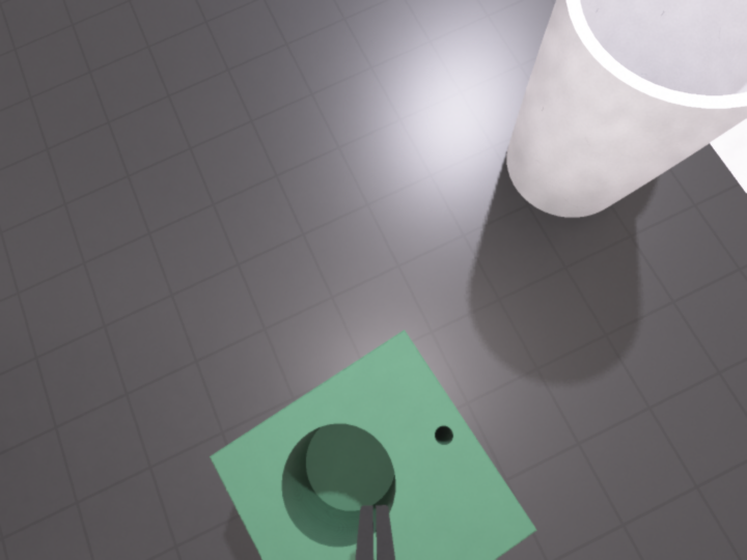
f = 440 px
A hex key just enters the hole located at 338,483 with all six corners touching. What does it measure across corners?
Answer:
Approximately 4 cm.
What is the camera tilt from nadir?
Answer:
Approximately 13 deg.
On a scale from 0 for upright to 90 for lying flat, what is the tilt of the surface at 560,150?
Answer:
Approximately 4 deg.
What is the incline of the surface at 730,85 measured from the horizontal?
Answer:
Approximately 87 deg.
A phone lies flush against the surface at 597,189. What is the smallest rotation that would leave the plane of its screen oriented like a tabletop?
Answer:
Approximately 86 deg.
